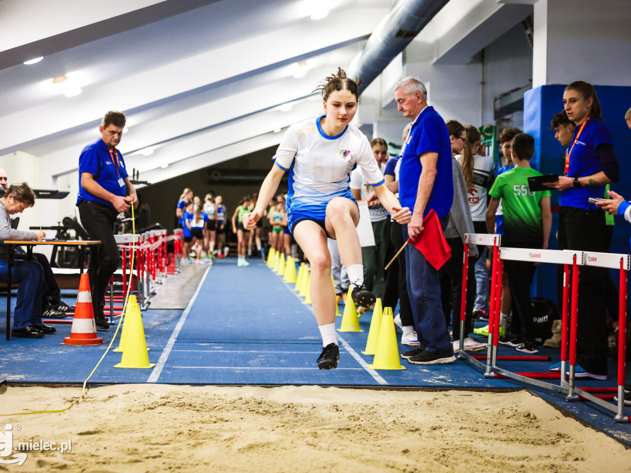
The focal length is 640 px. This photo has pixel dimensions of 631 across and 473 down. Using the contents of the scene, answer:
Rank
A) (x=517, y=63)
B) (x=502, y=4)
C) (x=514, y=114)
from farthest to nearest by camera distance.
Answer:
1. (x=514, y=114)
2. (x=517, y=63)
3. (x=502, y=4)

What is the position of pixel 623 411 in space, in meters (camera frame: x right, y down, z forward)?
(1.53, 0.87, 3.20)

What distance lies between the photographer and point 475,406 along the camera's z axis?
3473 millimetres

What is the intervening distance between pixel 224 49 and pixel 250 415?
9414mm

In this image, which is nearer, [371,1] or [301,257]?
[371,1]

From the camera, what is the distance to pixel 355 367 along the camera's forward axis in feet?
14.6

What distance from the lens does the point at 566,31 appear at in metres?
6.67

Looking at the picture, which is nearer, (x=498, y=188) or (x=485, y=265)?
(x=498, y=188)

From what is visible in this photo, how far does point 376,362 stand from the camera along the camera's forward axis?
443cm

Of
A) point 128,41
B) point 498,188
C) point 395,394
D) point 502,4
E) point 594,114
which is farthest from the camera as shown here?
point 128,41

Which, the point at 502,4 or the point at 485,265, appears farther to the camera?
the point at 502,4

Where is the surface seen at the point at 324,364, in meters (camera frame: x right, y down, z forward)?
(0.05, 0.72, 3.62)

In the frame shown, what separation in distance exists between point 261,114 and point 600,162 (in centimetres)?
1684

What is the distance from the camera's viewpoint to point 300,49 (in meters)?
11.5

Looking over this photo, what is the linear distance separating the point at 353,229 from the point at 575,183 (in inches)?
67.8

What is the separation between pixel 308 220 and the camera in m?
3.82

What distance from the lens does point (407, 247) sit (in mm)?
4809

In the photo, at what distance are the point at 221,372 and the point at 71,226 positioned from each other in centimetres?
534

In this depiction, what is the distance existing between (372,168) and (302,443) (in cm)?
180

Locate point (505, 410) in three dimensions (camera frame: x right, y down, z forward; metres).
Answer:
(0.99, 0.92, 3.37)

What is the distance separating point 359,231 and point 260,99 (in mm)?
10411

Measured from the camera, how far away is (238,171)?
88.8ft

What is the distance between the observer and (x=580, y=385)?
401 cm
